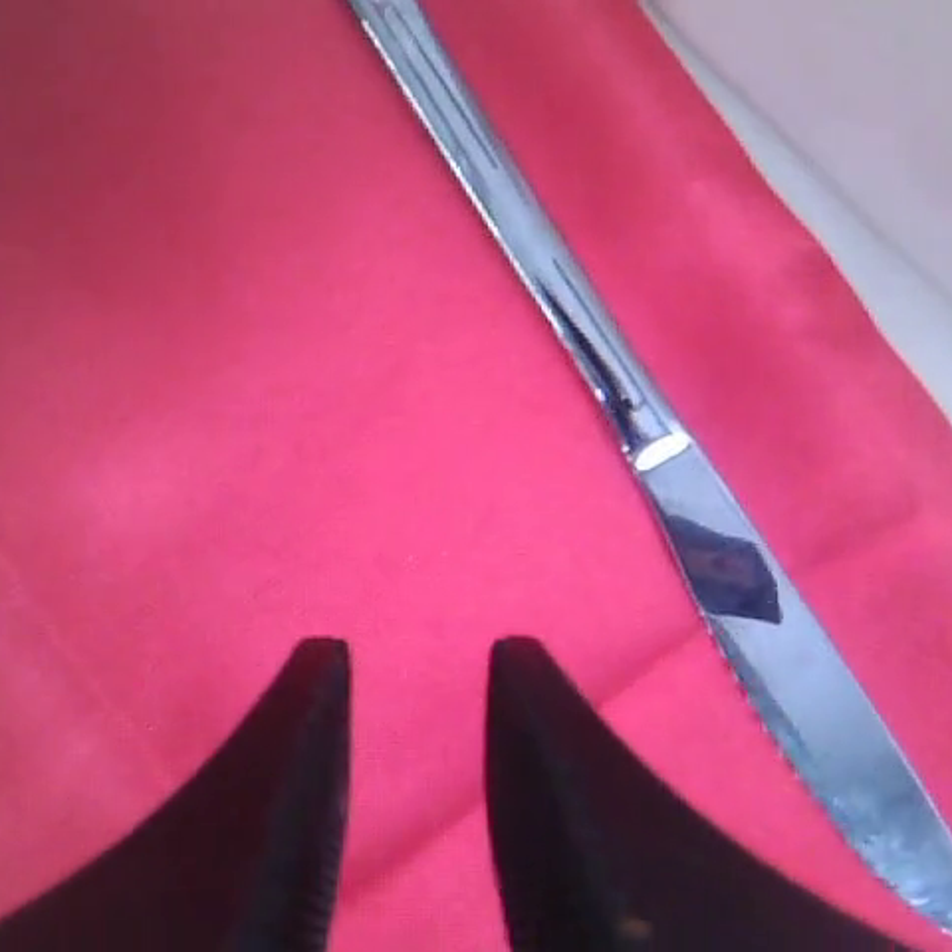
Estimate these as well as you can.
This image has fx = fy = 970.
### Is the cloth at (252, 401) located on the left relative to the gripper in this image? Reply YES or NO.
YES

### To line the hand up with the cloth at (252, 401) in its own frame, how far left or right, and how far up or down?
Move 2.9 cm left and 2.1 cm up.

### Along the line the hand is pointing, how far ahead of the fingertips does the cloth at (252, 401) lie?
6.0 cm more.

